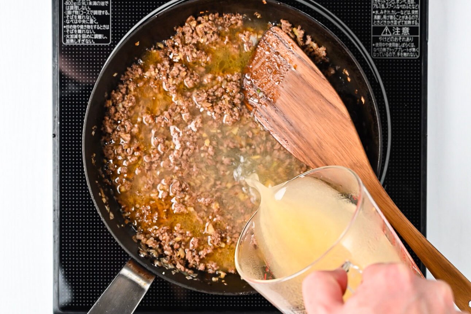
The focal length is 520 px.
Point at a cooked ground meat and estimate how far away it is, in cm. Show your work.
Pixel: (192, 142)
Edges: (177, 268), (209, 14)
Size in pixels = √((209 − 177)² + (268 − 14)²) = 256 px
Physical size ≈ 20.5 cm
Depth = focal length × physical size ÷ size in pixels = 520 × 20.5 ÷ 256 = 41.6 cm
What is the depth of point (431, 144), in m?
0.439
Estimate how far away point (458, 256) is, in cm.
43.7
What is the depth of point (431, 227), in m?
0.438
